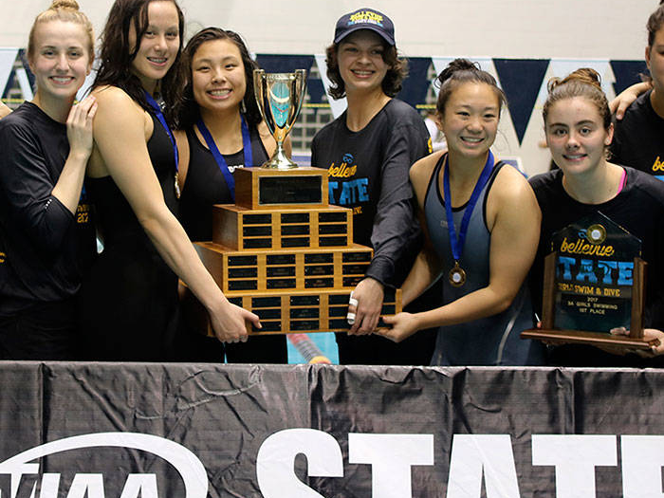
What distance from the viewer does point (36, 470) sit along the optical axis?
2358mm

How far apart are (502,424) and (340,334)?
0.96 metres

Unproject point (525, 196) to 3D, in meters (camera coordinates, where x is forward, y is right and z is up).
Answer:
(2.97, 0.58, 0.16)

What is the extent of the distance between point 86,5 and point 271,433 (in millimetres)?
6736

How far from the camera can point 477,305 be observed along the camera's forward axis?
118 inches

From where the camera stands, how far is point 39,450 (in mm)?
2371

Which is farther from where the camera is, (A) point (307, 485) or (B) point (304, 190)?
(B) point (304, 190)

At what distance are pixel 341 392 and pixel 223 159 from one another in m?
1.04

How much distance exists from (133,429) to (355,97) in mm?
1464

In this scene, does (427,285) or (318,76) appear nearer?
(427,285)

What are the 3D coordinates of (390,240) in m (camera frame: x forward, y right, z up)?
(2.99, 0.18, 0.03)

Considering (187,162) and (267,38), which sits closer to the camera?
(187,162)

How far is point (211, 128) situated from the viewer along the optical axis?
10.6 feet

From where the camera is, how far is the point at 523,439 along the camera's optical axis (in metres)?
2.51

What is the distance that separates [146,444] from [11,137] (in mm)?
1031

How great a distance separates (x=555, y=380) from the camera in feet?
8.35

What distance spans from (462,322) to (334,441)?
30.5 inches

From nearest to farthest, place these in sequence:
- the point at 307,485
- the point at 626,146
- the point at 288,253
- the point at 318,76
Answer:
the point at 307,485
the point at 288,253
the point at 626,146
the point at 318,76

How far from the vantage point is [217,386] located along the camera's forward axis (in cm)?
247

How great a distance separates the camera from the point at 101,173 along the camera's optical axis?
2.88 metres

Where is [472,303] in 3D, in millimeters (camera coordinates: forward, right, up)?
(2991, 423, -163)

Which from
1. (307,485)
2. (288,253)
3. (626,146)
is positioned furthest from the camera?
(626,146)

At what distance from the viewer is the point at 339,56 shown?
10.9ft
